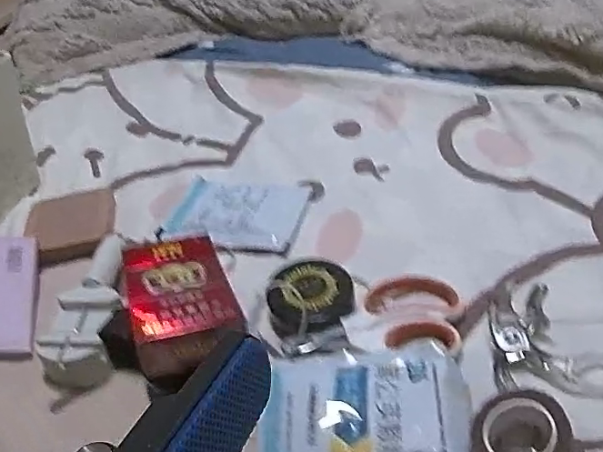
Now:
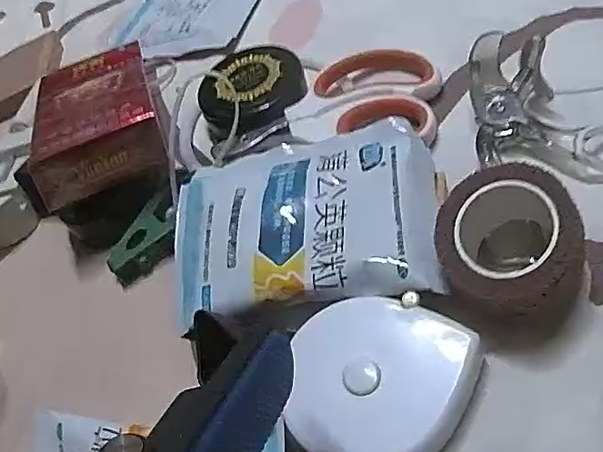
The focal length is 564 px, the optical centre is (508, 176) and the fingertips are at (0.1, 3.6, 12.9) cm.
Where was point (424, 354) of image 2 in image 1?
out of view
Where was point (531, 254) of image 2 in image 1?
[532, 446]
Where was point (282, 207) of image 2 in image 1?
[349, 402]
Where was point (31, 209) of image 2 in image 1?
[109, 361]
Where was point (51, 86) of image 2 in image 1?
[133, 260]
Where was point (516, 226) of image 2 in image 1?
[522, 427]
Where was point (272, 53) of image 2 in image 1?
[327, 268]
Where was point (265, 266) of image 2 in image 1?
[339, 446]
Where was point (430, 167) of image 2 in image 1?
[460, 381]
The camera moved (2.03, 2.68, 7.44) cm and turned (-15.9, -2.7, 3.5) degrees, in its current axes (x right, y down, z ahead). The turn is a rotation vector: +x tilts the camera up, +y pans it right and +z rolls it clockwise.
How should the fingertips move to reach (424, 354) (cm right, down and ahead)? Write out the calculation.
In image 1: out of view, so can't triangulate
Depth by eye ~ 14.6 cm
Right of the camera ~ -2.3 cm
Down from the camera ~ 4.8 cm
Offset = (right, down, depth) - fingertips = (-2.3, 4.8, 14.6) - (0.1, 3.6, 12.9) = (-2.4, 1.2, 1.7) cm
Is that point where the fingertips would close? maybe
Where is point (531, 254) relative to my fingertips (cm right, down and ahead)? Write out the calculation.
In image 1: (532, 446)
Lens distortion: too large to triangulate
Depth by eye ~ 15.4 cm
Right of the camera = (x - centre x) * depth / focal length = (531 - 508) * 15.4 / 564 = 0.6 cm
Down from the camera = (y - centre y) * depth / focal length = (254 - 176) * 15.4 / 564 = 2.1 cm
Offset = (right, down, depth) - fingertips = (0.6, 2.1, 15.4) - (0.1, 3.6, 12.9) = (0.5, -1.5, 2.5) cm
Is that point where the fingertips would close? no
